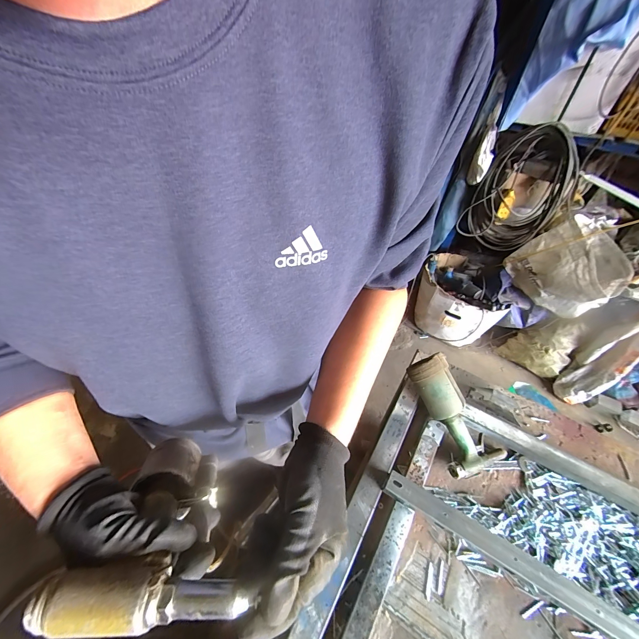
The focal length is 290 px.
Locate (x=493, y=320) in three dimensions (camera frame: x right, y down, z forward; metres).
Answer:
(0.926, 0.005, 1.545)

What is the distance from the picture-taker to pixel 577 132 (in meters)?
1.15

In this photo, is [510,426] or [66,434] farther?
[510,426]

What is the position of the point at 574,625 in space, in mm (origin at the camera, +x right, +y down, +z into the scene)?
(474, 568, 540)

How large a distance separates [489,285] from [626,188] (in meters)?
0.70

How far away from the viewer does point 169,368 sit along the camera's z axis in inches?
10.42

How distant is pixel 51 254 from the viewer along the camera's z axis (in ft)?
0.55

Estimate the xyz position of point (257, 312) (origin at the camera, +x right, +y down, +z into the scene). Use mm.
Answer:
(-50, -5, 236)

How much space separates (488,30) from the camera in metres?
0.18

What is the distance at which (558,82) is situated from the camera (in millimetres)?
1078

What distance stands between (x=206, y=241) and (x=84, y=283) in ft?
0.27

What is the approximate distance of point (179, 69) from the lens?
132 mm

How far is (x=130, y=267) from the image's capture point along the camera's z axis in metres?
0.18

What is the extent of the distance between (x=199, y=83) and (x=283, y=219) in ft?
0.26

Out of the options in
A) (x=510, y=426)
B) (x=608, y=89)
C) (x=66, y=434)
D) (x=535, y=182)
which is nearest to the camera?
(x=66, y=434)

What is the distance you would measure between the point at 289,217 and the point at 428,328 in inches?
68.01

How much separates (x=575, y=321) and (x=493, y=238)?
1.876ft

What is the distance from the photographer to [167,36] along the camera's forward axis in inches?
4.92

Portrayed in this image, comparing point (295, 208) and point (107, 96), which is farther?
point (295, 208)

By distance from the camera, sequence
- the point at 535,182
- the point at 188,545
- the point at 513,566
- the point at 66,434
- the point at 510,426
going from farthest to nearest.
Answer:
the point at 535,182 > the point at 510,426 > the point at 513,566 > the point at 66,434 > the point at 188,545

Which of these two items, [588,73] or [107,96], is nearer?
[107,96]

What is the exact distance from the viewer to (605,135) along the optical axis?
1.14m

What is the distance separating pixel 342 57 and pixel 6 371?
16.44 inches
